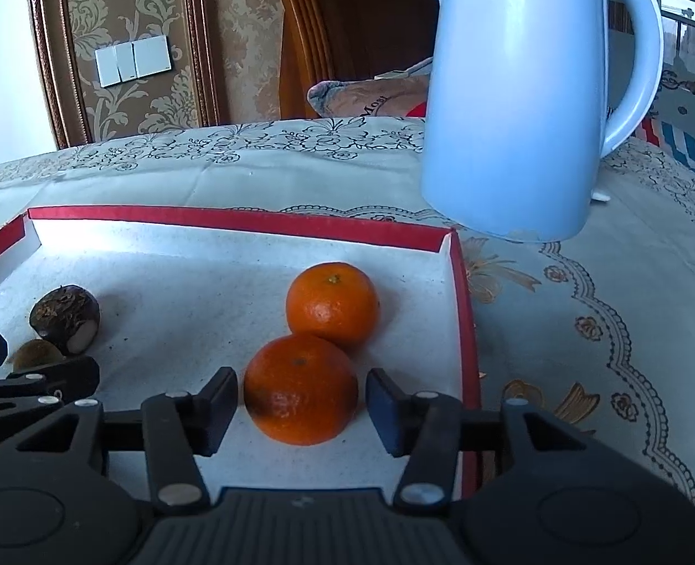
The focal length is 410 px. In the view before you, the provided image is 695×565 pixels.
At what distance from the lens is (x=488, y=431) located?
0.289ft

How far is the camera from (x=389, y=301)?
220 millimetres

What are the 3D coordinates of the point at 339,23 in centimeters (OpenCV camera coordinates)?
(-0.5, -74.4, 102.3)

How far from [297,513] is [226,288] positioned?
0.616 ft

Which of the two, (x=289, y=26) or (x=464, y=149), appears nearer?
(x=464, y=149)

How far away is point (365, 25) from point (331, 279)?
120.7 centimetres

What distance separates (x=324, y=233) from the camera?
232 mm

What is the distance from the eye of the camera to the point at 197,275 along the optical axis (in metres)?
0.237

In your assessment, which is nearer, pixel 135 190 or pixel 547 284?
pixel 547 284

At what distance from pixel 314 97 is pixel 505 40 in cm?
85.5

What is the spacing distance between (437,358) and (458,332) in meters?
0.019

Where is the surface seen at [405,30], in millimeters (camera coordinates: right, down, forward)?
(224, -867, 1232)

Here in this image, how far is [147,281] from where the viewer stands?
0.763 ft

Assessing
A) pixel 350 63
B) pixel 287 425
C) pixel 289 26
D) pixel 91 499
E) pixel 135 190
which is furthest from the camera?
pixel 350 63

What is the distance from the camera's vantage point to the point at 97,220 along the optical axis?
0.816 feet

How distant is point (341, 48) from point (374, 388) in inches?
45.60

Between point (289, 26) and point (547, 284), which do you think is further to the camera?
point (289, 26)

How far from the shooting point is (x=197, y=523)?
0.157 ft

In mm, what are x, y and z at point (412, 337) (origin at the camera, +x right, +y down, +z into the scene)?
(32, 27, 200)

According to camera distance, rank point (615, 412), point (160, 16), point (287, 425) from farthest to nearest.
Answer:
point (160, 16), point (615, 412), point (287, 425)

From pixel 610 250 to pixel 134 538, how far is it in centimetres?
33.1

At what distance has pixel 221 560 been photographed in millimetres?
42

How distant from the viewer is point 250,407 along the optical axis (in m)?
0.142
